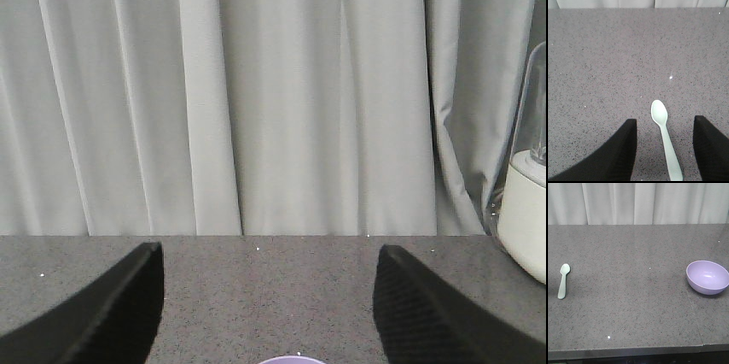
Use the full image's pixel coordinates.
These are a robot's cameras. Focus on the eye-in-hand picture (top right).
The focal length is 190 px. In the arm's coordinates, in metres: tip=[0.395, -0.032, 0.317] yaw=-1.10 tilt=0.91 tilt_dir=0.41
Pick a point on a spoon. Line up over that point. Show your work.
Spoon: pixel (667, 144)
Going straight down, the gripper lands at: (650, 167)
Error right in the image ≈ 0.028 m
Error up in the image ≈ 0.036 m
Image right, in the arm's axes = (cos(yaw), sin(yaw)) = (cos(-1.10), sin(-1.10)) = (0.454, -0.891)
Image up, in the arm's axes = (-sin(yaw), cos(yaw)) = (0.891, 0.454)
Move = error right × image right + error up × image up = 0.028 × (0.454, -0.891) + 0.036 × (0.891, 0.454) = (0.045, -0.009) m
Goal = tip + move = (0.395, -0.032) + (0.045, -0.009) = (0.440, -0.041) m
Distance to move = √(0.045² + (-0.009)²) = 0.046 m
Lined up before moving (within 0.02 m)? 0.046 ≥ 0.02, so no
